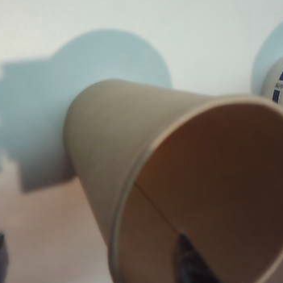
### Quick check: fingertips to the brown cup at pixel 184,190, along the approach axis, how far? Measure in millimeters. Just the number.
67

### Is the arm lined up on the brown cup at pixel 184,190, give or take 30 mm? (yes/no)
no

